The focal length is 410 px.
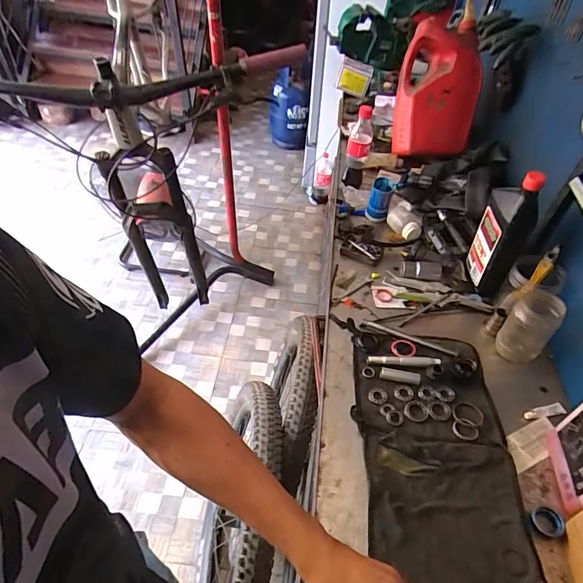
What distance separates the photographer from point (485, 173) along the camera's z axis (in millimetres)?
996

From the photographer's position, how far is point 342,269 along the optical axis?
855 mm

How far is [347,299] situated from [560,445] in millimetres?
424

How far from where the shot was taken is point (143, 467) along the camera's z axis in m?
1.320

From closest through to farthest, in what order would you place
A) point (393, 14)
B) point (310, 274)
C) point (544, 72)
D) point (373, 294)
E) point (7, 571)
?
1. point (7, 571)
2. point (373, 294)
3. point (544, 72)
4. point (393, 14)
5. point (310, 274)

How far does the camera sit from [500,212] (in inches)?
28.05

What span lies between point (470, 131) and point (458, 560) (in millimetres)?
1041

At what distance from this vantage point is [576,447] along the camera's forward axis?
0.516 meters

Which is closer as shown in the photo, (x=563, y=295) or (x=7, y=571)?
(x=7, y=571)

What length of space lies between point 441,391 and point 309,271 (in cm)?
145.9

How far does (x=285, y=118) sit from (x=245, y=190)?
54.2cm

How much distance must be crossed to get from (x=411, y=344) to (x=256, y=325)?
1189 mm

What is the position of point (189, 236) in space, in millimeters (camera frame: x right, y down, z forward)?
(-279, -143, 1155)

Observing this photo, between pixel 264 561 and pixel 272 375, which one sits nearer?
pixel 264 561

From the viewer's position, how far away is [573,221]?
739mm

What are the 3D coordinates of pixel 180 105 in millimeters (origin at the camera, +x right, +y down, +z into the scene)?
(-672, -1105, 2667)

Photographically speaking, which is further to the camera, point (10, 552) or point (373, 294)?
point (373, 294)

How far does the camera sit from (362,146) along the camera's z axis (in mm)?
1002

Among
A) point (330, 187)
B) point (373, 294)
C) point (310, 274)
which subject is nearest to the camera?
point (373, 294)

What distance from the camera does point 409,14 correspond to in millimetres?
1608

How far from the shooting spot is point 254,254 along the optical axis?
2.160 m

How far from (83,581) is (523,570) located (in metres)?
0.502

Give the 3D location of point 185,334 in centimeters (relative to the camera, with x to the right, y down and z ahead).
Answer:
(-45.9, 19.8, 177.7)
